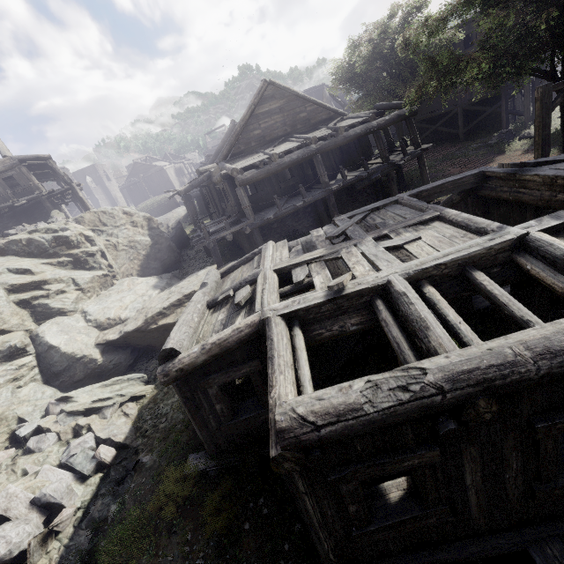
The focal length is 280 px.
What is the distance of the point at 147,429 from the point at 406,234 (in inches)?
344

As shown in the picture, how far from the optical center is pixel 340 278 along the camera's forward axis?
5250mm

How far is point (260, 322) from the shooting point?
5.07 meters

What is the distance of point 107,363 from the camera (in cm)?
1056

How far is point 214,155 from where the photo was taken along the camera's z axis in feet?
77.9

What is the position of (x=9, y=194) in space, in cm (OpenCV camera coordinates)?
(-1928, -620, 1994)

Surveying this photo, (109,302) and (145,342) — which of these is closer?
(145,342)

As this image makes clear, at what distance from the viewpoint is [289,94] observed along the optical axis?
15938mm

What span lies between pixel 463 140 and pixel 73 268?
3183 cm

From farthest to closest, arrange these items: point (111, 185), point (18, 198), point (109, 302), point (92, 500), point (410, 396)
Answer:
1. point (111, 185)
2. point (18, 198)
3. point (109, 302)
4. point (92, 500)
5. point (410, 396)

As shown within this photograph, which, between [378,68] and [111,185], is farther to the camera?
[111,185]

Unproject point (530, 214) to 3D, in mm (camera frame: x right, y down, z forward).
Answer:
(6460, -1756, 7344)

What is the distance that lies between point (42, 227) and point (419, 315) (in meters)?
17.4

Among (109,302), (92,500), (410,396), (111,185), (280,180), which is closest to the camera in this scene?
(410,396)

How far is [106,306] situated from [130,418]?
5.90 metres

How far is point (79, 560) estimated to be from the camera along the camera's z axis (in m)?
5.65

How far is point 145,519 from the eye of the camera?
5.88 metres

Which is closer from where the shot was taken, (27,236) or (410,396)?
(410,396)

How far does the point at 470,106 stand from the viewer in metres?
24.9

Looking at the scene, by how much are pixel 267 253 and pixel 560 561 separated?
24.7 feet

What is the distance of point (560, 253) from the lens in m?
4.05

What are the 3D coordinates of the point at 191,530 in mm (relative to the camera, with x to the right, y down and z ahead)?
(-1772, 4866, 5531)

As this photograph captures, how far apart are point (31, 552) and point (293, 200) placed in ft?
49.5
